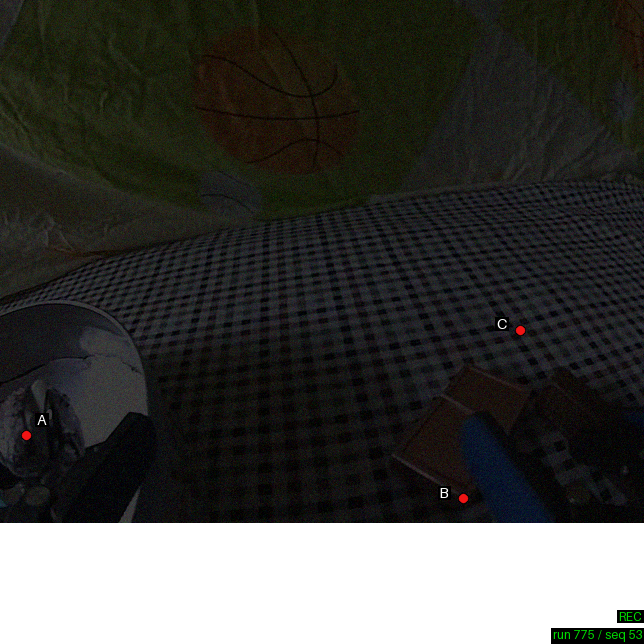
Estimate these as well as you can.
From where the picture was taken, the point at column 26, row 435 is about 92 mm away.
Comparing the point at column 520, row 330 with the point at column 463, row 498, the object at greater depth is the point at column 520, row 330.
